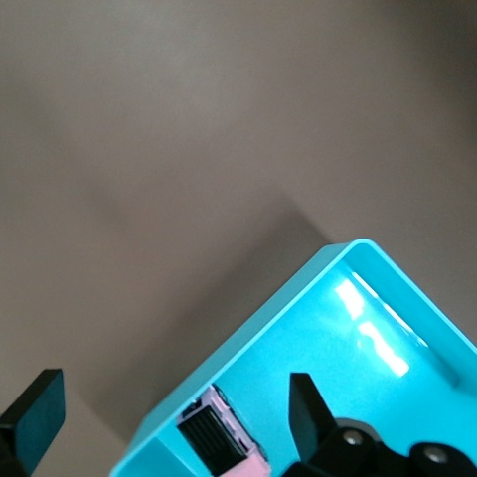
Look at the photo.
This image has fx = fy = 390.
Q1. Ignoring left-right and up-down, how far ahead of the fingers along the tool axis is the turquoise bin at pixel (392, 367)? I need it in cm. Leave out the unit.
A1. 24.4

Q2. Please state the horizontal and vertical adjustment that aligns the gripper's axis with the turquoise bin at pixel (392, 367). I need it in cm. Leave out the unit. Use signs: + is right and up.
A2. (21.9, -11.0)

